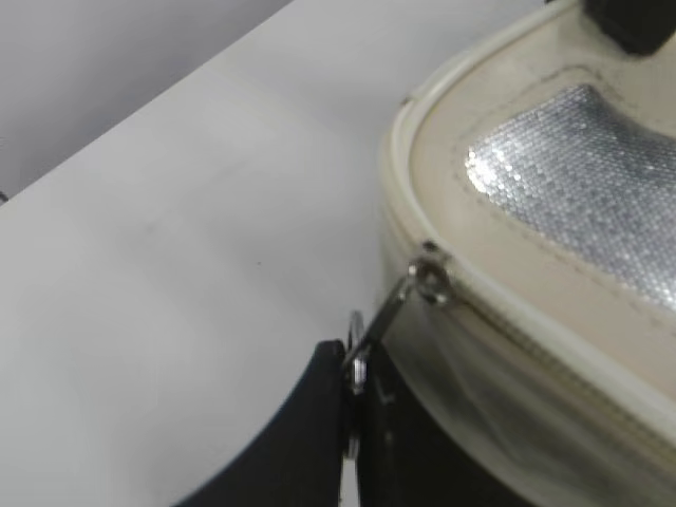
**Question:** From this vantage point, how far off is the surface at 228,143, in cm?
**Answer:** The surface at 228,143 lies at roughly 29cm from the camera.

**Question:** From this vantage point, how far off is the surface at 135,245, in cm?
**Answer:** The surface at 135,245 lies at roughly 26cm from the camera.

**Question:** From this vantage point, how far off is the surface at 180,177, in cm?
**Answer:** The surface at 180,177 lies at roughly 28cm from the camera.

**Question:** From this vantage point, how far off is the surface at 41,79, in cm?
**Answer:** The surface at 41,79 lies at roughly 31cm from the camera.

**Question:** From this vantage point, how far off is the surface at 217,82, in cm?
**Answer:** The surface at 217,82 lies at roughly 32cm from the camera.

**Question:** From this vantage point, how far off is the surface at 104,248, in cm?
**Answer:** The surface at 104,248 lies at roughly 26cm from the camera.

